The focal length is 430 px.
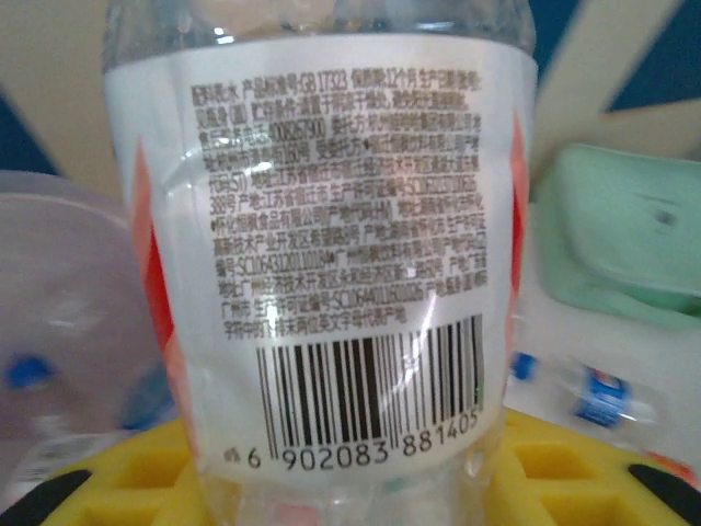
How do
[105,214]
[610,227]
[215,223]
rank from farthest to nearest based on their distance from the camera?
[610,227] → [105,214] → [215,223]

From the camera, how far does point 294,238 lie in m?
0.056

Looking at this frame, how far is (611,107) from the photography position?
22.97 inches

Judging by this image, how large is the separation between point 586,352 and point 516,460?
0.552m

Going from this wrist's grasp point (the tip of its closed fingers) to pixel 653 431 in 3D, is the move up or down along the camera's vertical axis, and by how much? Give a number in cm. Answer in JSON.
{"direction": "down", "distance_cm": 14.5}

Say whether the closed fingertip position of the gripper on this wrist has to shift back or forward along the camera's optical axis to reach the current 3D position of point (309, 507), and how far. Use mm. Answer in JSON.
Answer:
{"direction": "back", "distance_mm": 35}

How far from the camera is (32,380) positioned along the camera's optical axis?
34.7cm

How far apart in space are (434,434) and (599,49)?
0.579m

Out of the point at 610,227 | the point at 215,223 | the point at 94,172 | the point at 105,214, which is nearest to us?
the point at 215,223

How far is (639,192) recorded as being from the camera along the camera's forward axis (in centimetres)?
57.0

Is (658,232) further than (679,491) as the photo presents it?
Yes

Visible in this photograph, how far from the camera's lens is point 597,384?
0.460 m

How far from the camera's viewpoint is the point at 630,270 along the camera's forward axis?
1.653 feet

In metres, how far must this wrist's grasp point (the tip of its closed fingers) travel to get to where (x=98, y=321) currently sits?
0.308

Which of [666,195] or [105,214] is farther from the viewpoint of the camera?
[666,195]

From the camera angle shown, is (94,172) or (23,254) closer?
(23,254)

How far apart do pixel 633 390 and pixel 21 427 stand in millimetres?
588

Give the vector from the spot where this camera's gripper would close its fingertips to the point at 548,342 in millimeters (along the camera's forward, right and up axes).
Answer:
(450, 248, -67)

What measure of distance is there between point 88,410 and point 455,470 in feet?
1.327

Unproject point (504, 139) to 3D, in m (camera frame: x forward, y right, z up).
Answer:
(0.064, 0.023, 0.018)

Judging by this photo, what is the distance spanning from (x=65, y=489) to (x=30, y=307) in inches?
12.23

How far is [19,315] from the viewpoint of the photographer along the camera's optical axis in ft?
1.011

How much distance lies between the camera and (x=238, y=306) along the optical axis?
0.187ft

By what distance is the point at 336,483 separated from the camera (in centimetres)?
5.8

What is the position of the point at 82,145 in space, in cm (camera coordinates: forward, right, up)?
(40.6, -25.5, 11.1)

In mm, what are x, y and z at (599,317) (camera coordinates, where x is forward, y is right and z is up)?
(566, 329, -73)
